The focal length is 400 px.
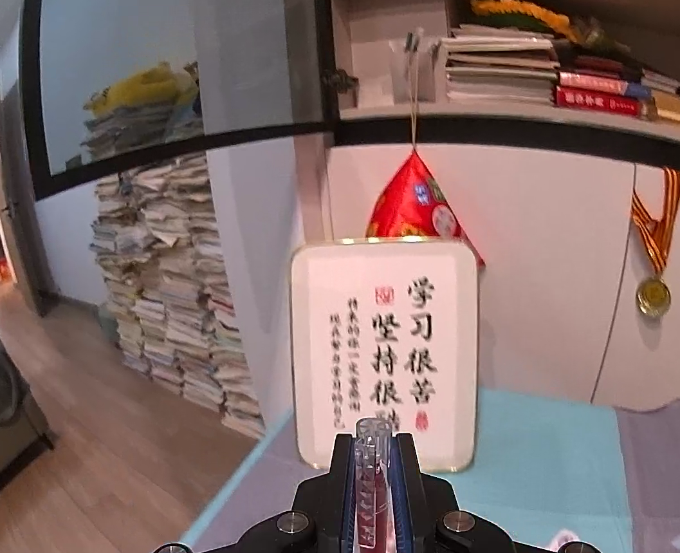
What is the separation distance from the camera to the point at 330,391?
0.398 meters

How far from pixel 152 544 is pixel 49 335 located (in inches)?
79.51

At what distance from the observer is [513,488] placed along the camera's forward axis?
333 millimetres

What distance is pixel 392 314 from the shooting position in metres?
0.391

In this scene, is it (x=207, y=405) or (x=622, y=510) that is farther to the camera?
(x=207, y=405)

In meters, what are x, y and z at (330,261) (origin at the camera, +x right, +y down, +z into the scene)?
(-0.009, -0.016, 0.406)

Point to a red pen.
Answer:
[372, 548]

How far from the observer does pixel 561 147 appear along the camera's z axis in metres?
0.519

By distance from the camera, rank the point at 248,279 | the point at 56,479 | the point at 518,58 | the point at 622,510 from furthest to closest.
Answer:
the point at 56,479 → the point at 248,279 → the point at 518,58 → the point at 622,510

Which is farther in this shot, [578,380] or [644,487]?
[578,380]

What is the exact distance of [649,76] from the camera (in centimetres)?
50.8

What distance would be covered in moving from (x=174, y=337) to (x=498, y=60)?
1240 millimetres

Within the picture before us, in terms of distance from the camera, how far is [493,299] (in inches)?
25.22

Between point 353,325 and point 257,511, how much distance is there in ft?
0.713

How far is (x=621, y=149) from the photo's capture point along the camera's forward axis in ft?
1.540

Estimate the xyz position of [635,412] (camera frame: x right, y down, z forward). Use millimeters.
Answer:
(394, 166, 396)

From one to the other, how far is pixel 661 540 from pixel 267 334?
2.645 feet

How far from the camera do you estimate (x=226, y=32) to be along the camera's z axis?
1.626ft
